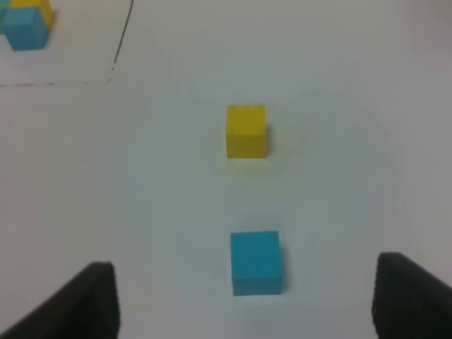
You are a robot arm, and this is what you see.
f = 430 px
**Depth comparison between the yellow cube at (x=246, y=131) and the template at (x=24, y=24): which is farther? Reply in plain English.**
Depth comparison of the yellow cube at (x=246, y=131) and the template at (x=24, y=24): the farther is the template.

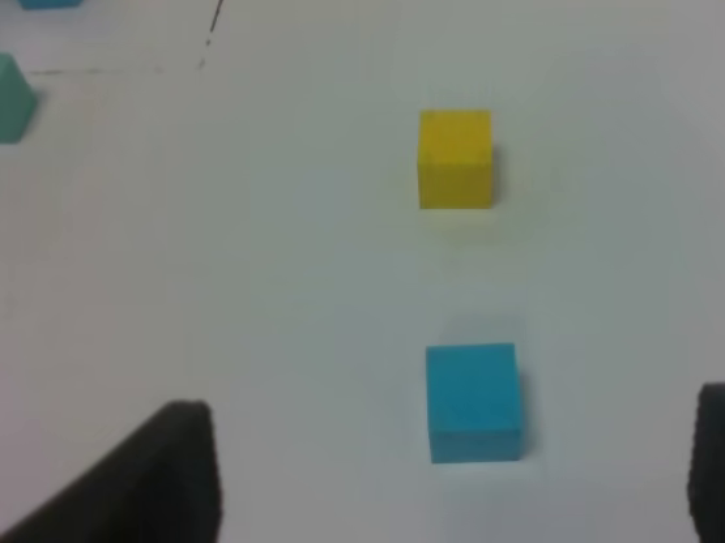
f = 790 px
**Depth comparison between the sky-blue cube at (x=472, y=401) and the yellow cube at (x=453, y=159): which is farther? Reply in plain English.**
Depth comparison of the sky-blue cube at (x=472, y=401) and the yellow cube at (x=453, y=159): the farther is the yellow cube.

